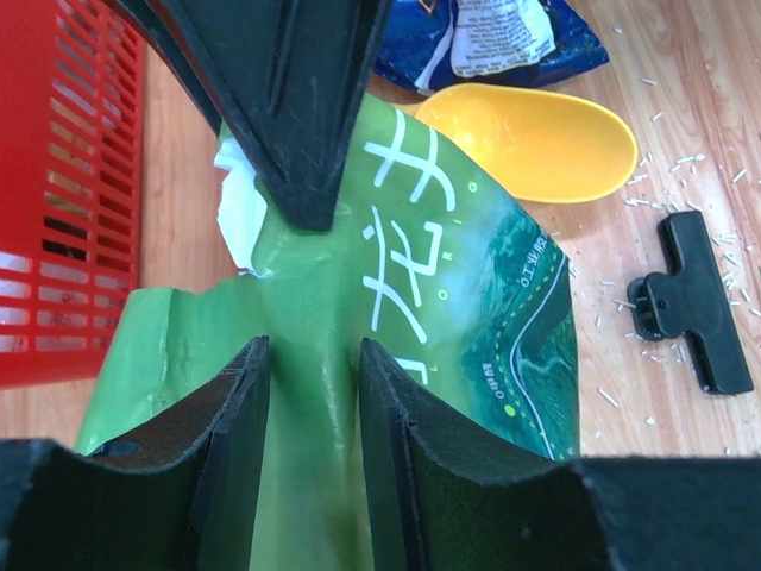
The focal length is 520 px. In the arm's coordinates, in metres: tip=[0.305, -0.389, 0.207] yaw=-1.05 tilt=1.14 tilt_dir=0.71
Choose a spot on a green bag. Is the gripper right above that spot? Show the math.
Green bag: pixel (433, 274)
Going straight down, the gripper lands at: (313, 350)
Gap right in the picture ≈ 0.029 m
Gap up in the picture ≈ 0.030 m
Picture right, in the arm's axes = (cos(yaw), sin(yaw)) = (cos(-1.05), sin(-1.05)) = (0.498, -0.867)
Picture up, in the arm's axes = (-sin(yaw), cos(yaw)) = (0.867, 0.498)
Move = gap right × picture right + gap up × picture up = 0.029 × (0.498, -0.867) + 0.030 × (0.867, 0.498) = (0.040, -0.010) m
Goal = tip + move = (0.305, -0.389) + (0.040, -0.010) = (0.345, -0.399) m
Length of the move = √(0.040² + (-0.010)²) = 0.041 m
Lined up (within 0.02 m)? 0.041 ≥ 0.02, so no
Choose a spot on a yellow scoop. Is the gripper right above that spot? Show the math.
Yellow scoop: pixel (552, 143)
Going straight down, the gripper lands at: (313, 350)
Gap right in the picture ≈ 0.078 m
Gap up in the picture ≈ 0.126 m
Picture right, in the arm's axes = (cos(yaw), sin(yaw)) = (cos(-1.05), sin(-1.05)) = (0.498, -0.867)
Picture up, in the arm's axes = (-sin(yaw), cos(yaw)) = (0.867, 0.498)
Move = gap right × picture right + gap up × picture up = 0.078 × (0.498, -0.867) + 0.126 × (0.867, 0.498) = (0.148, -0.005) m
Goal = tip + move = (0.305, -0.389) + (0.148, -0.005) = (0.453, -0.394) m
Length of the move = √(0.148² + (-0.005)²) = 0.148 m
Lined up (within 0.02 m)? 0.148 ≥ 0.02, so no
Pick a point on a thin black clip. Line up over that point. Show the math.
Thin black clip: pixel (678, 297)
Going straight down, the gripper lands at: (313, 350)
Gap right in the picture ≈ 0.135 m
Gap up in the picture ≈ 0.040 m
Picture right, in the arm's axes = (cos(yaw), sin(yaw)) = (cos(-1.05), sin(-1.05)) = (0.498, -0.867)
Picture up, in the arm's axes = (-sin(yaw), cos(yaw)) = (0.867, 0.498)
Move = gap right × picture right + gap up × picture up = 0.135 × (0.498, -0.867) + 0.040 × (0.867, 0.498) = (0.102, -0.097) m
Goal = tip + move = (0.305, -0.389) + (0.102, -0.097) = (0.407, -0.486) m
Length of the move = √(0.102² + (-0.097)²) = 0.141 m
Lined up before moving (within 0.02 m)? 0.141 ≥ 0.02, so no
